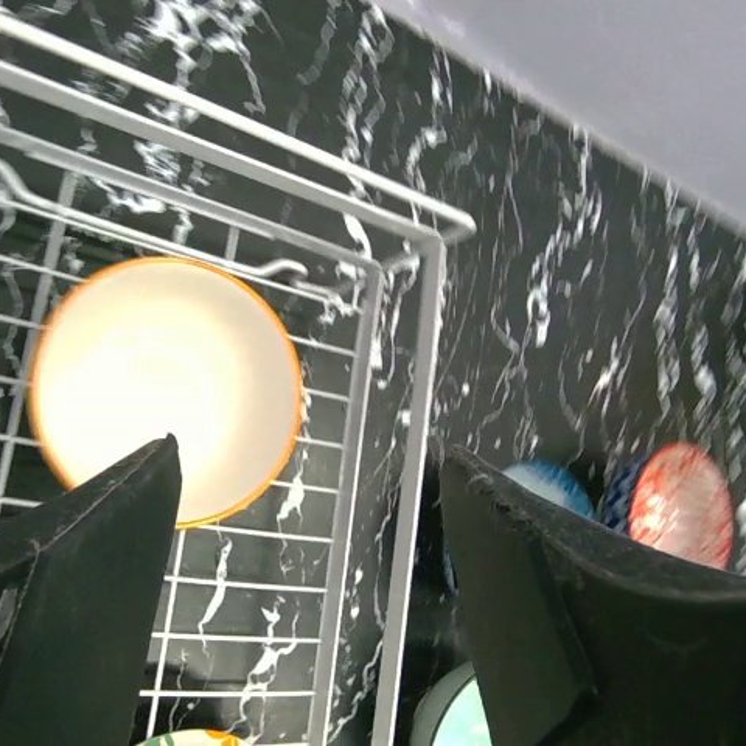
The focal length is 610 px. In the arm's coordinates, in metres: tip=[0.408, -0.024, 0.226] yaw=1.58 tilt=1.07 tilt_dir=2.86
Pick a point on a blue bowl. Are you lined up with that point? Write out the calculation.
Blue bowl: at (549, 481)
Where the gripper would land if lowered vertically: (135, 454)
Gap right in the image ≈ 0.262 m
Gap up in the image ≈ -0.017 m
Image right, in the arm's axes = (cos(yaw), sin(yaw)) = (cos(1.58), sin(1.58)) = (-0.009, 1.000)
Image up, in the arm's axes = (-sin(yaw), cos(yaw)) = (-1.000, -0.009)
Move = gap right · image right + gap up · image up = 0.262 · (-0.009, 1.000) + (-0.017) · (-1.000, -0.009) = (0.015, 0.262) m
Goal = tip + move = (0.408, -0.024) + (0.015, 0.262) = (0.423, 0.238) m
Length of the move = √(0.015² + 0.262²) = 0.262 m
Lined up (within 0.02 m)? 0.262 ≥ 0.02, so no
